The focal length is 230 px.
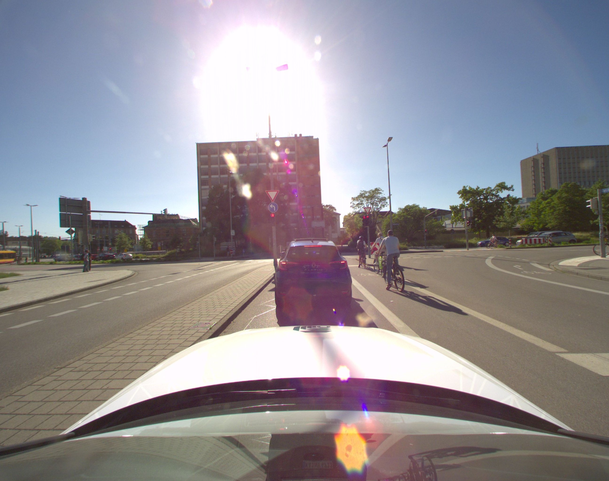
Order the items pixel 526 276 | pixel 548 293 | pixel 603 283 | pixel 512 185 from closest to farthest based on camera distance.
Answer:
1. pixel 548 293
2. pixel 603 283
3. pixel 526 276
4. pixel 512 185

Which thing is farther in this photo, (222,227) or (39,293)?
(222,227)

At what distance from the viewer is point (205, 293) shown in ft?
23.0

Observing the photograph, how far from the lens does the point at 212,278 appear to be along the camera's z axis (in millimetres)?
10159

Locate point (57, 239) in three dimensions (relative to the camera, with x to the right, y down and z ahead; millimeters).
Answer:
(-62268, 94, 56496)

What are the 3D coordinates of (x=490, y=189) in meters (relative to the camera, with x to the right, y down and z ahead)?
(37.17, -10.03, 46.61)

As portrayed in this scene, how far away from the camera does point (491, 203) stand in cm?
4212

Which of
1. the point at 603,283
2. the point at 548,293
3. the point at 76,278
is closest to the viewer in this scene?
the point at 548,293

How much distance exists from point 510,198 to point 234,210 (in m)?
54.9

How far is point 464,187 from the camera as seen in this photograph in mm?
45611

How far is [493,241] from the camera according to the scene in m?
29.0

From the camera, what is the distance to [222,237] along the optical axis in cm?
5381

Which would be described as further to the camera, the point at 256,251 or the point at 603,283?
the point at 256,251

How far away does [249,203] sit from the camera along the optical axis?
5232 centimetres

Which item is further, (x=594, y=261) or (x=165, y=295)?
(x=594, y=261)

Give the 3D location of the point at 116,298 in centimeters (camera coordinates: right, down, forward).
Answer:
(-601, 182, 714)

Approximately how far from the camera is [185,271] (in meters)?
14.6

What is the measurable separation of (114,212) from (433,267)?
26.9 m

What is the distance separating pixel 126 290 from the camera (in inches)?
332

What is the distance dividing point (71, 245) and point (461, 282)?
60290 millimetres

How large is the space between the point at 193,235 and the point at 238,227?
36.2 metres

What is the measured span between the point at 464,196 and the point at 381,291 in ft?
169

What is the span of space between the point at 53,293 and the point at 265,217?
146 feet
